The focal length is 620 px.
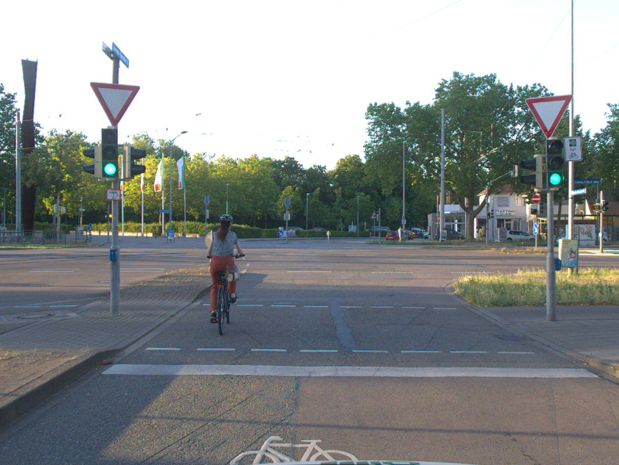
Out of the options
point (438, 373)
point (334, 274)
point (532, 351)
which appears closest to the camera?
point (438, 373)

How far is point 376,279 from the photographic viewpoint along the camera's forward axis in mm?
19572

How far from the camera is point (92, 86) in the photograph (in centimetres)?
1102

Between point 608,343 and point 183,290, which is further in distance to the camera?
point 183,290

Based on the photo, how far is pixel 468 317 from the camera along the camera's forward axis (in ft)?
37.8

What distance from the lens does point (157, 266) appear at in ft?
78.2

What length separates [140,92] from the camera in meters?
11.4

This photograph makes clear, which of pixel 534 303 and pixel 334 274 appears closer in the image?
pixel 534 303

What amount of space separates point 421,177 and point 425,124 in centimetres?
1063

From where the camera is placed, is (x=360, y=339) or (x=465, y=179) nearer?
(x=360, y=339)

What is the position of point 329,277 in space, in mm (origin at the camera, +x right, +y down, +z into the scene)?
(648, 1369, 19869)

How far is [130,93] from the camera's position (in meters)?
11.2

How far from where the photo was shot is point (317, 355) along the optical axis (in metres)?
7.98

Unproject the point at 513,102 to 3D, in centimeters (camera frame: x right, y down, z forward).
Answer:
(2096, -1274, 6328)

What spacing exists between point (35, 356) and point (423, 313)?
23.3 ft

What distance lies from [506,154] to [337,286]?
5850 centimetres

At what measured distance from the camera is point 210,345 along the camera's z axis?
28.4ft

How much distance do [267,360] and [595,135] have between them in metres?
66.9

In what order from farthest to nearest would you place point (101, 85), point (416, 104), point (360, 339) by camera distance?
point (416, 104) → point (101, 85) → point (360, 339)

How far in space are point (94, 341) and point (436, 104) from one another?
56870 millimetres

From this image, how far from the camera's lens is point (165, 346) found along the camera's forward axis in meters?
8.63

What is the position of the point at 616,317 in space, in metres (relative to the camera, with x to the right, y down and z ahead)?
(5.58, 1.46, 11.12)

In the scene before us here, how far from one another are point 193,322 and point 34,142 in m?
64.9
